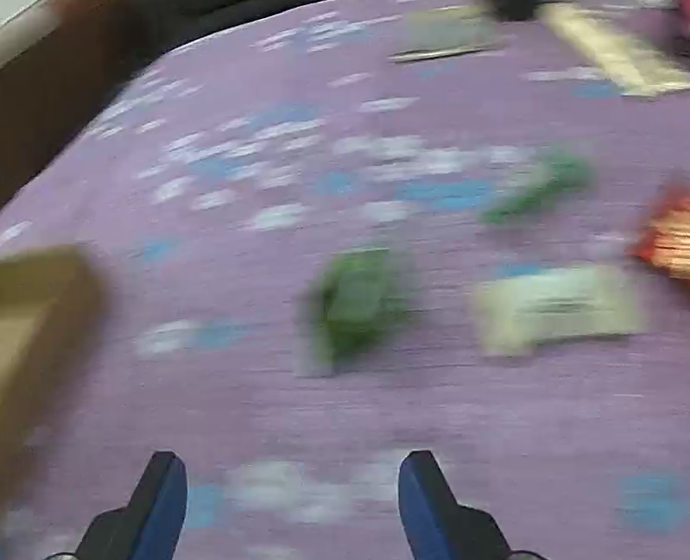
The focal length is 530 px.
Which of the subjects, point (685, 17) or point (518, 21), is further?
point (518, 21)

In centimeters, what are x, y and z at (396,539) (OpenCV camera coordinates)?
(1.8, 8.3, 15.7)

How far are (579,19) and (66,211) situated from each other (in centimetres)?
44.8

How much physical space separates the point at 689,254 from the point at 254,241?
221 millimetres

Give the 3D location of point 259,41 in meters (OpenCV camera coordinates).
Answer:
(-0.095, -0.285, 0.581)

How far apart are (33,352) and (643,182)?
32.5 centimetres

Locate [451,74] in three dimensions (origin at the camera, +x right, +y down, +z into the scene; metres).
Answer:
(0.081, -0.154, 0.372)

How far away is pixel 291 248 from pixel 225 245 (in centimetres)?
4.5

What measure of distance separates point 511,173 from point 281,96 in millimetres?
241

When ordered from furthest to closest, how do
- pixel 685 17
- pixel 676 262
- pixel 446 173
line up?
pixel 685 17 > pixel 446 173 > pixel 676 262

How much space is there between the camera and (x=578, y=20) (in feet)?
1.128

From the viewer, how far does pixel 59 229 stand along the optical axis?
39.1cm

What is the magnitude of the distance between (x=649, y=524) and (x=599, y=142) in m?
0.208

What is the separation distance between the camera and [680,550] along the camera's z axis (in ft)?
0.402

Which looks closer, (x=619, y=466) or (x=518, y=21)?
(x=619, y=466)

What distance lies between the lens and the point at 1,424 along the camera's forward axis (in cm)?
21.2

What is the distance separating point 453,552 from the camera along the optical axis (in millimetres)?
74

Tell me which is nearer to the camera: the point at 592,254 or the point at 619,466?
the point at 619,466

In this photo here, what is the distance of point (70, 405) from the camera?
247 mm

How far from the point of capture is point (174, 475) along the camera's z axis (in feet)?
0.323

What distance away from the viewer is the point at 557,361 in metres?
0.187

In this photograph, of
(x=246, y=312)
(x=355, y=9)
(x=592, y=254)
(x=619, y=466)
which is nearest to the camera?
(x=619, y=466)

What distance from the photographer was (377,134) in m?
0.335
